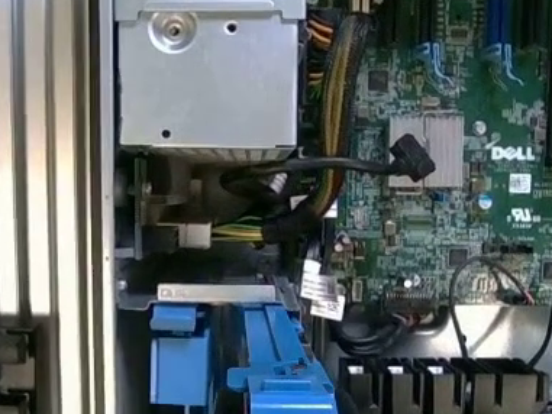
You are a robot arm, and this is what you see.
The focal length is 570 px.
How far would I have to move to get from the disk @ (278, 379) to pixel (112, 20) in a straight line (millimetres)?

135 mm.

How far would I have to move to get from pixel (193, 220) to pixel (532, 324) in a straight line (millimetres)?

233 mm.

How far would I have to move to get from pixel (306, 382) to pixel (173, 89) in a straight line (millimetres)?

115 mm.

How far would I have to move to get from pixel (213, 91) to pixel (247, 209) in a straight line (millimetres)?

131 mm.

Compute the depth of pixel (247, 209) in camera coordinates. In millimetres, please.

324 mm.

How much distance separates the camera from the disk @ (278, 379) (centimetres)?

13 cm.

